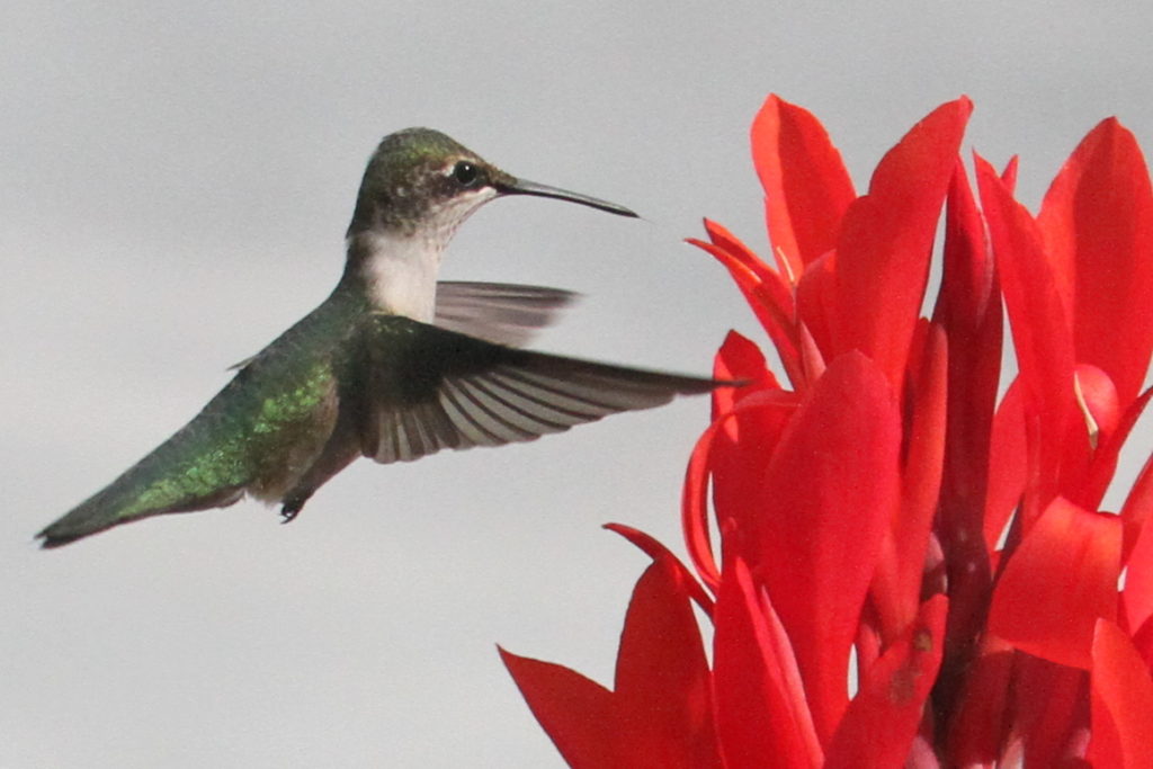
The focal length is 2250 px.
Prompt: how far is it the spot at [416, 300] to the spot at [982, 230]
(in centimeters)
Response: 11.3 cm

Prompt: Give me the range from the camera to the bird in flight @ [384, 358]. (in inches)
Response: Estimated at 10.5 in.

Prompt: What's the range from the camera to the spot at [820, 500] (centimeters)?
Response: Its depth is about 17.2 cm.

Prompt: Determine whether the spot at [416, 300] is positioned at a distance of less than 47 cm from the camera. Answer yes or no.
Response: Yes.

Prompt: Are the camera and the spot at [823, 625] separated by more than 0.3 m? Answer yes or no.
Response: No.

